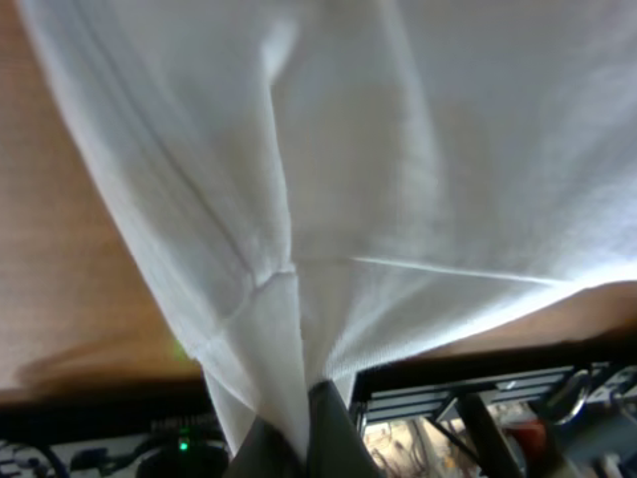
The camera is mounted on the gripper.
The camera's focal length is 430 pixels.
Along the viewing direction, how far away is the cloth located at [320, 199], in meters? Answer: 0.197 m
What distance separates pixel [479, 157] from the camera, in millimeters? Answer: 207 mm
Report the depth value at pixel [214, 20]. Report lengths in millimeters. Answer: 142 mm
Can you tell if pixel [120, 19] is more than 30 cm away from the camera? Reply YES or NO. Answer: NO
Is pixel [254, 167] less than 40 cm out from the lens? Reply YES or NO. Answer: YES
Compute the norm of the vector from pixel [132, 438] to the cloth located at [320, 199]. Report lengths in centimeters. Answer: 13.1 cm
